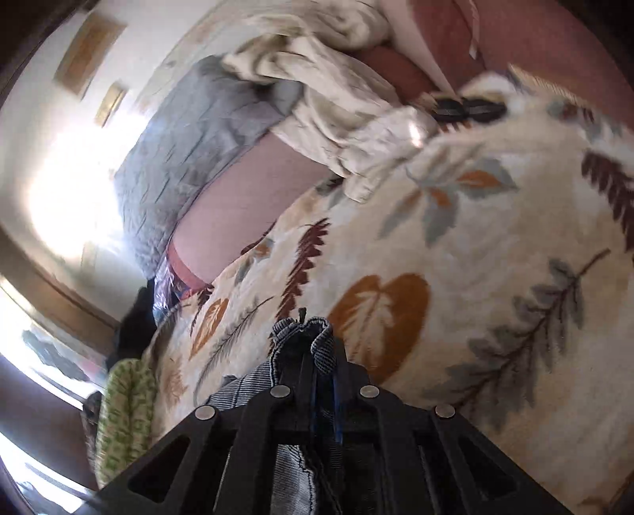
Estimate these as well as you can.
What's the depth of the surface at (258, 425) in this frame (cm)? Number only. 6.2
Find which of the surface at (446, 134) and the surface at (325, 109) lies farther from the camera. surface at (325, 109)
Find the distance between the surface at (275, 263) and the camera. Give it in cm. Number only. 40.6
